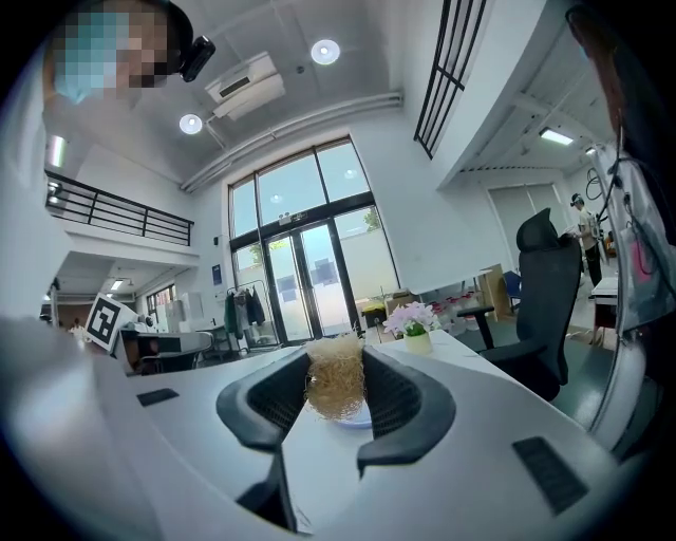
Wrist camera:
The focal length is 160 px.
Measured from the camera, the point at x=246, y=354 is 2.9 m away.
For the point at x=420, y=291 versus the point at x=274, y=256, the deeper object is the point at x=274, y=256.
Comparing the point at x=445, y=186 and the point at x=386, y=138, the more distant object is the point at x=386, y=138.
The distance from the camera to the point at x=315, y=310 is 3.0 m.
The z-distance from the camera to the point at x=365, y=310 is 2.5 m.
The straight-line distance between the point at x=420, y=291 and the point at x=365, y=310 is 0.9 m.
